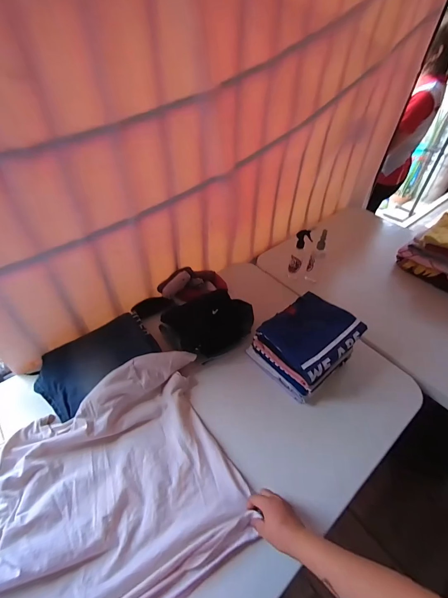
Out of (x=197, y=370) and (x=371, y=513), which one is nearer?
(x=197, y=370)

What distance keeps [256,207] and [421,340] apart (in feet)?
2.510

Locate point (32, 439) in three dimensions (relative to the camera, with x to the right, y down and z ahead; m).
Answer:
(-0.442, 0.324, 0.669)

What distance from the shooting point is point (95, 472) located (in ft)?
2.080

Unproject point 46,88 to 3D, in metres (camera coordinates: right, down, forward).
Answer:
(-0.313, -0.371, 0.512)

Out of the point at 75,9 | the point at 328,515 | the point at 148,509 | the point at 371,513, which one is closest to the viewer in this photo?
the point at 75,9

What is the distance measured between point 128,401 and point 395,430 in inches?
26.23

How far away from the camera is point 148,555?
1.745 ft

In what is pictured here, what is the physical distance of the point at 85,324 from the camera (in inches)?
34.35

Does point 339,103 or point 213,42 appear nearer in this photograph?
point 213,42

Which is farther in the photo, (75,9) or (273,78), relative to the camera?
(273,78)

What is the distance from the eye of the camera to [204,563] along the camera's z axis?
53.1 cm

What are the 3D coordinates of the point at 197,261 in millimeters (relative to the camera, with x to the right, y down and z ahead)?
(-95, -132, 1037)

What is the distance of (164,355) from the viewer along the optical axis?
76.1 cm

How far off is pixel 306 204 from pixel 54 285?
105.1 centimetres

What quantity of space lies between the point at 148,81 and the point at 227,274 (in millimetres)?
673

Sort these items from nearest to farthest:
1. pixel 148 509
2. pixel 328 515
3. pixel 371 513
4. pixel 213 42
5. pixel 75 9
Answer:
pixel 75 9 < pixel 148 509 < pixel 213 42 < pixel 328 515 < pixel 371 513

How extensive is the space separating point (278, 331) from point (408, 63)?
4.072ft

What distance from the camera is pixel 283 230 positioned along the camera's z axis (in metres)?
1.294

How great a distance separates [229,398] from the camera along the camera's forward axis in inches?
32.98

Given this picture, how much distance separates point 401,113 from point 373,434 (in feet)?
4.588

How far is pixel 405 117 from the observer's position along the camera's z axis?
4.530 feet

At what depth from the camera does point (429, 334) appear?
103.4 centimetres
